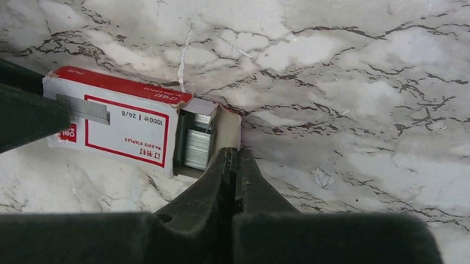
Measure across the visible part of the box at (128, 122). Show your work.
Real span ≈ 8.1 cm
Edges: (67, 108), (232, 147)
Span in pixels = √((232 − 67)² + (147 − 108)²) = 170 px
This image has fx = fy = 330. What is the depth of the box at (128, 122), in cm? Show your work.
Depth = focal length × real span ÷ span in pixels = 330 × 8.1 ÷ 170 = 15.7 cm
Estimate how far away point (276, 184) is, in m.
0.165
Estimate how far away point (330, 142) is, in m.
0.153
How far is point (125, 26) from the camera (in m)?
0.153
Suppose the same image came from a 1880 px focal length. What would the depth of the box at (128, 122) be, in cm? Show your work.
Depth = focal length × real span ÷ span in pixels = 1880 × 8.1 ÷ 170 = 89.6 cm
